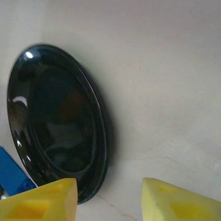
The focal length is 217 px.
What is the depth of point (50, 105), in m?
0.203
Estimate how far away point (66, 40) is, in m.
0.185
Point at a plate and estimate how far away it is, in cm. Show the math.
Pixel: (58, 122)
Edges: (28, 47), (85, 202)
Apparent span = √((85 - 28)² + (202 - 47)²) = 165 px
Physical span ≈ 14.3 cm
Depth = focal length · physical span / apparent span = 217 · 14.3 / 165 = 18.8 cm
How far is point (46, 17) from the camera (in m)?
0.197
